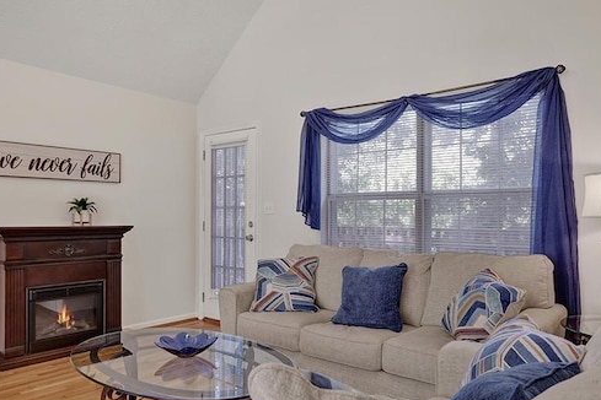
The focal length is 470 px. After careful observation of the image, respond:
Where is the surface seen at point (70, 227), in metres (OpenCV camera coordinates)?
(-1.95, 0.24, 4.11)

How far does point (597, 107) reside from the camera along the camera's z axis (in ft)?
9.52

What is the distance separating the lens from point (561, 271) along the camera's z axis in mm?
2914

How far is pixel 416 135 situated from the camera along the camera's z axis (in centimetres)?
378

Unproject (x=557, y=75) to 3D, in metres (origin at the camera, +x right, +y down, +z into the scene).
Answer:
(1.66, -0.81, 3.03)

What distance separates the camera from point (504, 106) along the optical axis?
10.5 ft

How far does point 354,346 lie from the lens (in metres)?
2.72

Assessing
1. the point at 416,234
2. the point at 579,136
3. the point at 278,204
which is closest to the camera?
the point at 579,136

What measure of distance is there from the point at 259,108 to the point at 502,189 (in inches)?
100

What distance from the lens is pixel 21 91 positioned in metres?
4.17

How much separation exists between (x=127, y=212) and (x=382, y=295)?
2971 millimetres

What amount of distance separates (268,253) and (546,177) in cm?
262

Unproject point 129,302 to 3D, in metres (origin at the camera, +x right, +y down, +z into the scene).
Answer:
(-1.73, 1.05, 4.83)

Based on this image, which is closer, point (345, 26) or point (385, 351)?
point (385, 351)

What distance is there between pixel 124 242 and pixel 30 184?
1015 mm

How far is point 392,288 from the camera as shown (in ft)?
9.97

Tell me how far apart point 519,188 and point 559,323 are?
1025mm

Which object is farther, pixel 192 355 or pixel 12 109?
pixel 12 109

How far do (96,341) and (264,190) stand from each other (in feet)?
8.10

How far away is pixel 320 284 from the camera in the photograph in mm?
3571

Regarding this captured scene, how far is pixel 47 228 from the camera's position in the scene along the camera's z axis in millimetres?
3966

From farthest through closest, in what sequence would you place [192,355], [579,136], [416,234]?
1. [416,234]
2. [579,136]
3. [192,355]

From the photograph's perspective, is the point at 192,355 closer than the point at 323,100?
Yes
